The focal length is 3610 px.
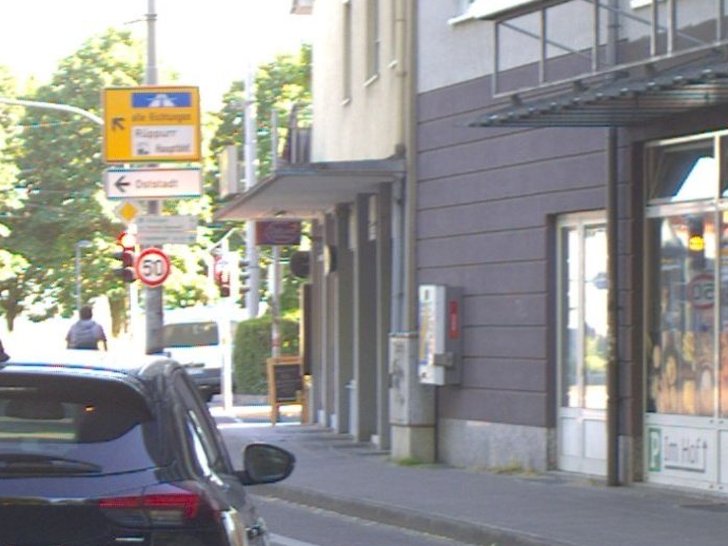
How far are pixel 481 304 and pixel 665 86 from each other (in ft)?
33.2

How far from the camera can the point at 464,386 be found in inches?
1511

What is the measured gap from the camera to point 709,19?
101 feet

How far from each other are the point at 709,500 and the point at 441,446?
8.70m

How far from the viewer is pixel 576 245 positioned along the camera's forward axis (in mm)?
34567

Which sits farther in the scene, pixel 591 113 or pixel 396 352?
pixel 396 352

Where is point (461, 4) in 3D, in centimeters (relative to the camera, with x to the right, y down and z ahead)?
(105, -286, 3907)

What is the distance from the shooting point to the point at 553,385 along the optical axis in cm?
3537

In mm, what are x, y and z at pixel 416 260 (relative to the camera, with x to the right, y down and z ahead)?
(628, -145, 42969)

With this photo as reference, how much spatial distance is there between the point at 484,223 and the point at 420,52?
507 centimetres

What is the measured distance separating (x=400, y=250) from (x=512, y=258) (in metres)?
9.50

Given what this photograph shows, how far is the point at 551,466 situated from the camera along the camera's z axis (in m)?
35.4

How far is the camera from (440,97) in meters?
39.8

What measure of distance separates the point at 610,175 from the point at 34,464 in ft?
74.5

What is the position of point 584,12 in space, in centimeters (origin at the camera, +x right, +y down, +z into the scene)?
(207, -244, 3439)

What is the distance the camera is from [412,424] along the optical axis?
46396 mm

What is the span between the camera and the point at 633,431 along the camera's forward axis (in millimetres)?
33163

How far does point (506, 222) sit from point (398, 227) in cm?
927

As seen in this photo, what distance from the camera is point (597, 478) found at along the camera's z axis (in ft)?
111
